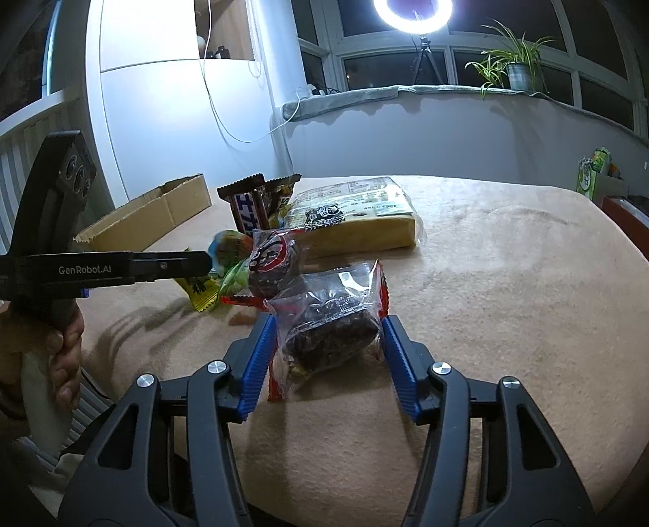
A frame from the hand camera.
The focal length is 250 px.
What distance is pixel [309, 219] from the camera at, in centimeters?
About 18.1 cm.
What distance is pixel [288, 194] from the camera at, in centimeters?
About 23.3 cm.
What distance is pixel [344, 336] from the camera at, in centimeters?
About 10.1 cm.
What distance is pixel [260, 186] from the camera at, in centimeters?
About 18.5 cm.
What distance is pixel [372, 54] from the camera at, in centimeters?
About 112.5 cm.
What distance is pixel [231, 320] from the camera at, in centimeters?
About 15.6 cm.
